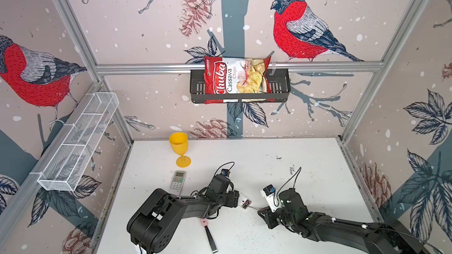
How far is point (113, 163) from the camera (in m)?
1.162
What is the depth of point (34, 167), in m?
0.654
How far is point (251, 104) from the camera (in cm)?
113.1
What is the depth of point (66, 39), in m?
0.808
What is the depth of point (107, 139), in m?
1.075
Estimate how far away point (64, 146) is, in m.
0.738
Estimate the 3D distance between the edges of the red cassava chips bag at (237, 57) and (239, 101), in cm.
16.3
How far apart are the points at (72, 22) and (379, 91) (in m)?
1.264
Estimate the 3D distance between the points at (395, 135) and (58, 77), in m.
1.271
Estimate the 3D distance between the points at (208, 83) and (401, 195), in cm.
87.3
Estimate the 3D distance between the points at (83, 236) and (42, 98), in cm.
52.6
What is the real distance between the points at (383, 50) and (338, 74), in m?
0.177
